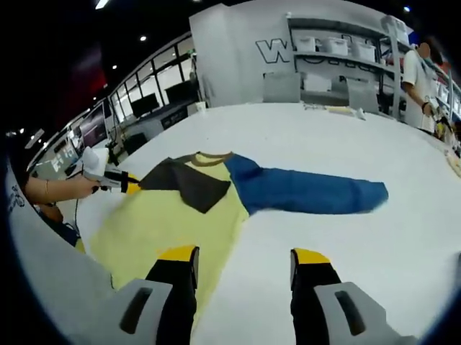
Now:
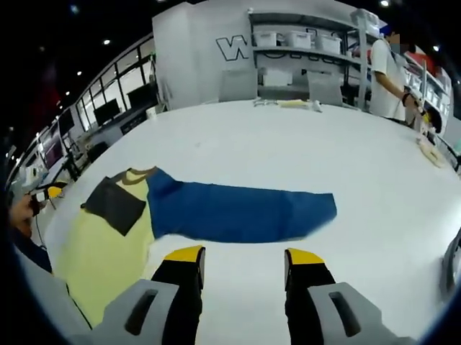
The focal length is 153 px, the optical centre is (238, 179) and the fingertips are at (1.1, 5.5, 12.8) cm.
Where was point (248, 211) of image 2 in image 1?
[328, 192]
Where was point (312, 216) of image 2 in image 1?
[373, 197]
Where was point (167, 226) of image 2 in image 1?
[259, 204]
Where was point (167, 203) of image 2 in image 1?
[253, 184]
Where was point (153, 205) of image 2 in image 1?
[238, 186]
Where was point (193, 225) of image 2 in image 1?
[285, 202]
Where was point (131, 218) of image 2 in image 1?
[213, 196]
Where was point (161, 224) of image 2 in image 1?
[252, 202]
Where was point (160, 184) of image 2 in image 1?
[243, 167]
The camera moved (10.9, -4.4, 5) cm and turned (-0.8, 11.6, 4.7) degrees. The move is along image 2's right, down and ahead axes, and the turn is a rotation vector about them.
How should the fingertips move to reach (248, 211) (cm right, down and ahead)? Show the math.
In image 1: (328, 192)
Lens distortion: too large to triangulate
Depth by eye: about 24.6 cm
Right of the camera: about 1.6 cm
Down from the camera: about 5.3 cm
From the fingertips = (right, down, depth) - fingertips = (1.6, 5.3, 24.6) - (1.1, 5.5, 12.8) = (0.5, -0.2, 11.8) cm
Between the fingers? no
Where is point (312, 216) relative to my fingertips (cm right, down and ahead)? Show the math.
In image 1: (373, 197)
Lens distortion: noticeable, but triangulation still works here
Without the rotation = (373, 197) rotated by (0.8, -11.6, -4.7) degrees = (326, 184)
Disparity in y = 184 - 216 = -32 px
Pixels from centre = 184 - 179 = 5 px
Depth = (focal length * move down - pixels from centre * move ahead) / disparity = (153 * (-4.4) - 5 * 5) / (-32) = (-673.2 - 25) / (-32) = -698.2 / (-32) = 21.8 cm
Right of the camera: about 11.9 cm
Down from the camera: about 5.9 cm
From the fingertips = (right, down, depth) - fingertips = (11.9, 5.9, 21.8) - (1.1, 5.5, 12.8) = (10.8, 0.4, 9.0) cm
Between the fingers? no
